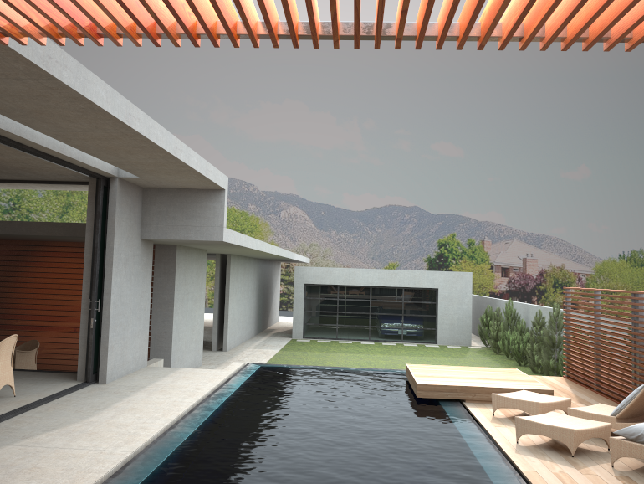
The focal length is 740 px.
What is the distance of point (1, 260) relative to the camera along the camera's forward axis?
53.6ft

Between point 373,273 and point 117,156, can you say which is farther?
point 373,273

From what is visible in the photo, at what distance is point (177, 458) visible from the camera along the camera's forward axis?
287 inches

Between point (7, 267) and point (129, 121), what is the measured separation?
10.4m

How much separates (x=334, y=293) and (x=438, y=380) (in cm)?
1713

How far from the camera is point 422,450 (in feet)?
26.3

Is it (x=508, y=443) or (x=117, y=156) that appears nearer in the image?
(x=508, y=443)

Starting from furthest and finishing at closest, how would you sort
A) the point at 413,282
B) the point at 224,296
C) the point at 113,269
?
1. the point at 413,282
2. the point at 224,296
3. the point at 113,269

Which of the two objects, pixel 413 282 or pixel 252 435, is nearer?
pixel 252 435

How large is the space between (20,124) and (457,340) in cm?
2244

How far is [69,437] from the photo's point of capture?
26.0 feet

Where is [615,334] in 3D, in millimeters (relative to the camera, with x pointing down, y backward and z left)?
(1441, -11818, -4586)

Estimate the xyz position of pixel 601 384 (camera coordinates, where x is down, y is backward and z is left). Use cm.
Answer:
(233, -1241, -459)

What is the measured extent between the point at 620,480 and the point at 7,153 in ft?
26.6

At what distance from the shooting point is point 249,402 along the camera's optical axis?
10539 mm

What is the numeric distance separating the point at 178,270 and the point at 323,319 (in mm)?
13278

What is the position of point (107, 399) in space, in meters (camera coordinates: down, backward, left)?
(2.18, -10.25, 2.97)

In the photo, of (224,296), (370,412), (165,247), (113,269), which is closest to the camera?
(370,412)

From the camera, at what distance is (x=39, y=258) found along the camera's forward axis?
16308 millimetres

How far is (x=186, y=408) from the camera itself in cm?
987

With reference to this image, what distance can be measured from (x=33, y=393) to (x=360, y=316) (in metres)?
19.2

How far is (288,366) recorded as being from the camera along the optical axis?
1474cm

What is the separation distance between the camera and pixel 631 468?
7638 millimetres
